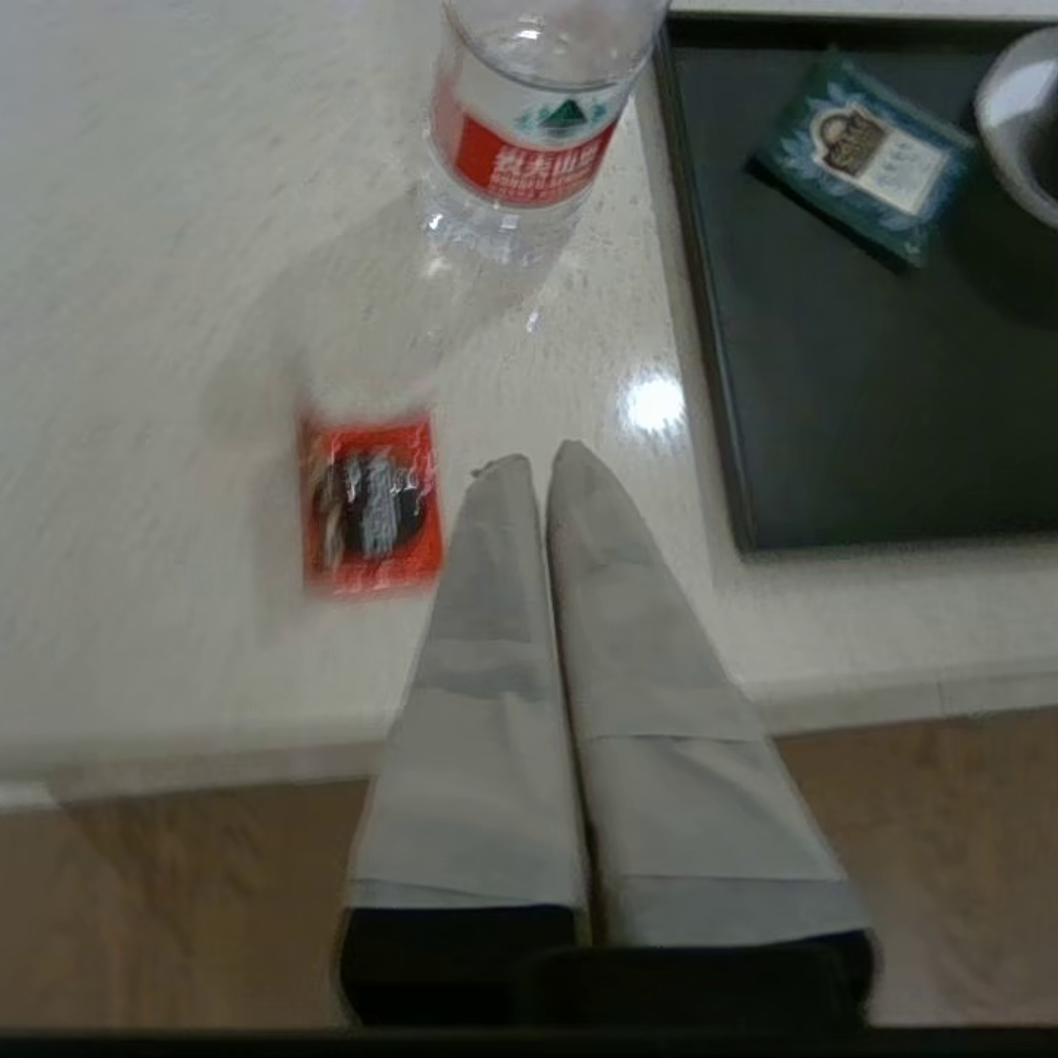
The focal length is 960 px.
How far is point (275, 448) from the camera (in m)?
0.36
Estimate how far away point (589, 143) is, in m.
0.31
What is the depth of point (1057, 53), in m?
0.43
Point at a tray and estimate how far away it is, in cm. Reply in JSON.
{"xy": [997, 391], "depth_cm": 40.7}
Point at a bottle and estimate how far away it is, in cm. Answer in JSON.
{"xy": [540, 56], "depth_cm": 27.5}
